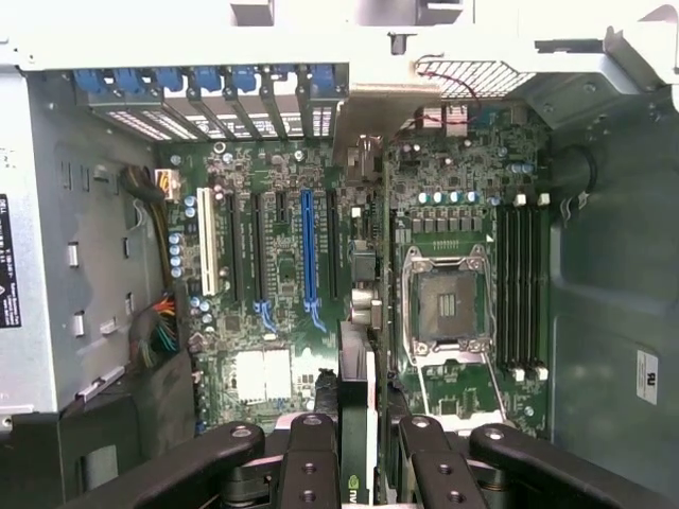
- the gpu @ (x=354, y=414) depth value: 4.9 inches
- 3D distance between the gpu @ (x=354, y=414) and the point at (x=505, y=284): 10.7 inches
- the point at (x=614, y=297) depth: 11.0 inches
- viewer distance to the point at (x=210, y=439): 3.7 inches
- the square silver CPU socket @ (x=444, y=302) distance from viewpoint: 14.1 inches
